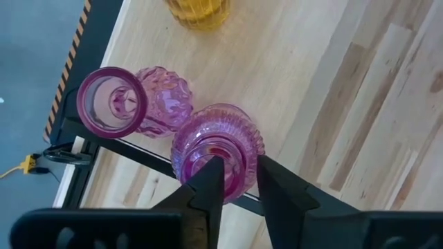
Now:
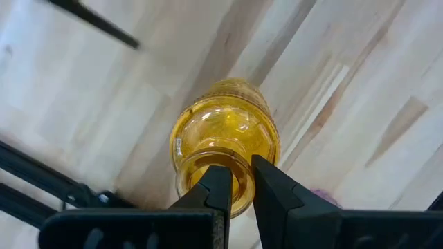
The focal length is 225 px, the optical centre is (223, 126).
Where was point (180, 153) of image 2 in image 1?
moved
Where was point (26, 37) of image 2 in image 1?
hidden
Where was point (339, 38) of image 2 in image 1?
[405, 129]
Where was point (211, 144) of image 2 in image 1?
moved
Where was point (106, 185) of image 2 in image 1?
out of view
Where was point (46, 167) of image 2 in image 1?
out of view
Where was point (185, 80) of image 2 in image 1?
hidden
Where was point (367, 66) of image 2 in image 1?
[435, 146]
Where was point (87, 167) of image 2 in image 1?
out of view
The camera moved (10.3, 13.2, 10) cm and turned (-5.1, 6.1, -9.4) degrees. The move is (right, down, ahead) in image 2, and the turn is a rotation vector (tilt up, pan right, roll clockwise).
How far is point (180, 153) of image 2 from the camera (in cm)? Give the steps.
Same point in image 1: it moved, so can't triangulate
Estimated depth ≈ 11.3 cm
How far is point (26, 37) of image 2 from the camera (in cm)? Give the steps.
Same point in image 1: hidden, so can't triangulate
Estimated depth ≈ 27.1 cm
